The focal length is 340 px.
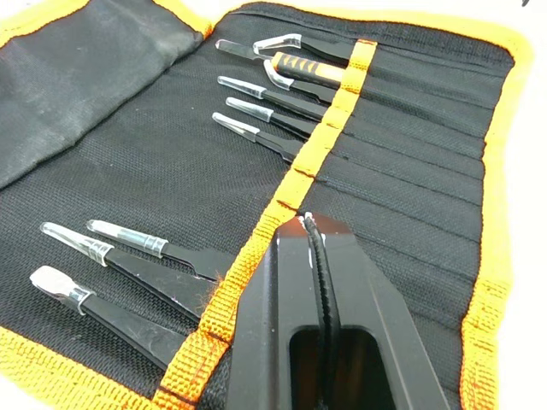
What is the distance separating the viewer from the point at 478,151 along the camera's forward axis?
0.141 meters

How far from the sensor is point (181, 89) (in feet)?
0.547

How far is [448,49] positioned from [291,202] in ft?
0.427

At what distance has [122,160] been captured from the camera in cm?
13.5

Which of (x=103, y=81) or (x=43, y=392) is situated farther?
(x=103, y=81)

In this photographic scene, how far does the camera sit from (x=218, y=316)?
0.091 meters

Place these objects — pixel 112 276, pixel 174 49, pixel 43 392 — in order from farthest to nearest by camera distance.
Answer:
pixel 174 49 → pixel 112 276 → pixel 43 392

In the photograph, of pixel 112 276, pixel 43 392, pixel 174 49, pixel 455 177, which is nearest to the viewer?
pixel 43 392

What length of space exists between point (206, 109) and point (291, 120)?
0.041 m

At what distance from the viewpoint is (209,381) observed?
8.1cm

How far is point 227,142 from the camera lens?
14.5cm

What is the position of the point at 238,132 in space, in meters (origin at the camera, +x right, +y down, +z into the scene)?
(-0.015, -0.030, 0.147)

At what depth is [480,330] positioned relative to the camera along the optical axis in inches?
3.58

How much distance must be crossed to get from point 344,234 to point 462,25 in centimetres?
16.5

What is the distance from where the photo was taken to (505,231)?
112 millimetres

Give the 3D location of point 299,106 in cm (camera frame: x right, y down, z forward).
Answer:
(1.2, -4.4, 15.5)

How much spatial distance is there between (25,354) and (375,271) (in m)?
0.093

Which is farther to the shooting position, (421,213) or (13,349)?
(421,213)

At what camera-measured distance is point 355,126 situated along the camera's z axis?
0.488ft

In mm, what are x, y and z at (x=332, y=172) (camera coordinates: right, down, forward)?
(23, -11, 129)

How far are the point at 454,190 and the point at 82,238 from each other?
0.134m

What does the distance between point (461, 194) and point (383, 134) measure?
4.2 cm

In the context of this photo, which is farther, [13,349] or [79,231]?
[79,231]
